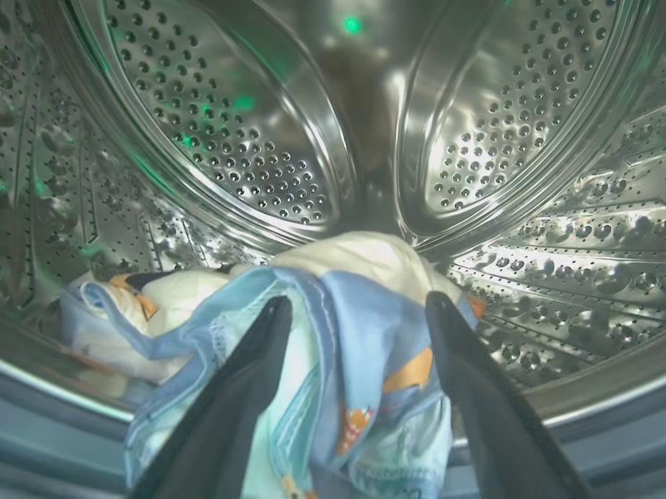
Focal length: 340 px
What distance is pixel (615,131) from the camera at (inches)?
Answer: 10.9 in.
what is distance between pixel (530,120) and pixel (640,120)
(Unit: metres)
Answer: 0.091 m.
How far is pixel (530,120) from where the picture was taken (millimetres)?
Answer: 316 mm.
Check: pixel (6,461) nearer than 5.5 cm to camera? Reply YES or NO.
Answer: NO.
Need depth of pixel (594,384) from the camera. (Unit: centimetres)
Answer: 13.2 cm.
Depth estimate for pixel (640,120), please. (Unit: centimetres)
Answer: 25.4 cm.
